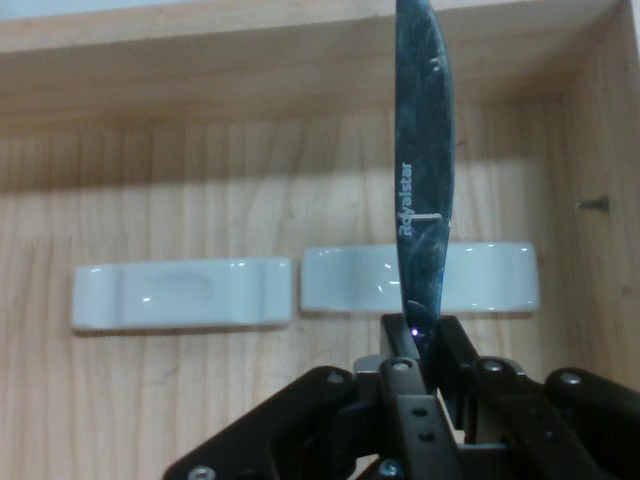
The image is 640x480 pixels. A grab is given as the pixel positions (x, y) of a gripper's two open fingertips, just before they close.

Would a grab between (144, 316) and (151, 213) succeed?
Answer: No

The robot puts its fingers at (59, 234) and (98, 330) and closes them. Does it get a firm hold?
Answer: No

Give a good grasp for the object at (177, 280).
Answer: [[181, 349], [185, 242]]

